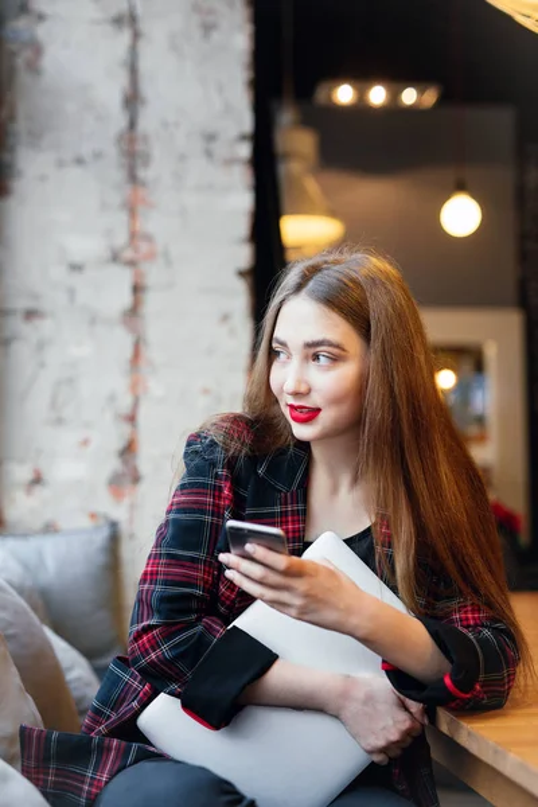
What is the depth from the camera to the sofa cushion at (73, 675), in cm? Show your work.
Edge pixels: (44, 624), (82, 719)
Physical span across the view ≈ 23.4 cm
Span in pixels = sqrt((82 - 44)^2 + (719 - 624)^2) = 102 px
Focal length ≈ 1070 px
Distance from the camera = focal length * physical span / span in pixels = 1070 * 23.4 / 102 = 245.5 cm
